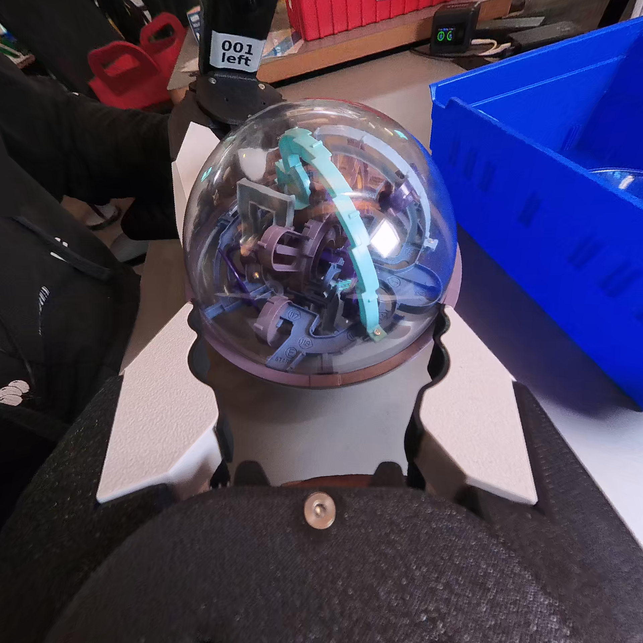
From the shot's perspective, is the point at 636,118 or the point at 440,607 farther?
the point at 636,118

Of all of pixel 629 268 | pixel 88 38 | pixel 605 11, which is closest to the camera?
pixel 629 268

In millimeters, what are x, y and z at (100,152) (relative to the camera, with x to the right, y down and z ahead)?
(-264, -202, 322)

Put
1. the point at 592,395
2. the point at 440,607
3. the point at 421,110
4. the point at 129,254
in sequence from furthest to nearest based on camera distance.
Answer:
the point at 129,254, the point at 421,110, the point at 592,395, the point at 440,607

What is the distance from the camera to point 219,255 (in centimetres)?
12.1

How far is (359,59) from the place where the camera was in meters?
0.608

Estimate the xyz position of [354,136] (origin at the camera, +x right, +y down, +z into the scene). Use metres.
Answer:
(0.014, -0.078, 0.114)

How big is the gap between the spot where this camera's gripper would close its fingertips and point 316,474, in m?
0.118

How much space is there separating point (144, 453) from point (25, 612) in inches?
1.01

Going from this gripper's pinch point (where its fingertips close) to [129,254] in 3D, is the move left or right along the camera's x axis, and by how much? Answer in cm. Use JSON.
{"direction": "left", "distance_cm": 32.9}

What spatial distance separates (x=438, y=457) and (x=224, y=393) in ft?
0.620

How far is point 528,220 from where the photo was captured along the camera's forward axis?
19.1cm

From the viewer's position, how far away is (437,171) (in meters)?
0.123

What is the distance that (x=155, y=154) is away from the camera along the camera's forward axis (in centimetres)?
32.0

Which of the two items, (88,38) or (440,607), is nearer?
(440,607)

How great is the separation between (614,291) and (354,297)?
6.28 inches

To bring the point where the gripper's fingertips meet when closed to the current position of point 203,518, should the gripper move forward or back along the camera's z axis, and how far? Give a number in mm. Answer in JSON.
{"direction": "back", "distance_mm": 104}

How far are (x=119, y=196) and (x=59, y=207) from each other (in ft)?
0.427

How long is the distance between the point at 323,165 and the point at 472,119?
17.5cm

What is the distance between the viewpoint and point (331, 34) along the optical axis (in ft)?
1.972

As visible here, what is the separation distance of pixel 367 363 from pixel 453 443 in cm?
5.8

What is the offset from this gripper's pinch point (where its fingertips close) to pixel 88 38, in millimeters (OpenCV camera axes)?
(-761, -910, 728)

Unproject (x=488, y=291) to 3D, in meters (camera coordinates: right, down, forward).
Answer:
(0.143, -0.026, 0.232)

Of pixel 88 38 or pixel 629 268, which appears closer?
pixel 629 268

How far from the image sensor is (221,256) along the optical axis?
0.397ft

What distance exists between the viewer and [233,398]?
0.215m

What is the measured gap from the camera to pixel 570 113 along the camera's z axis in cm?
28.6
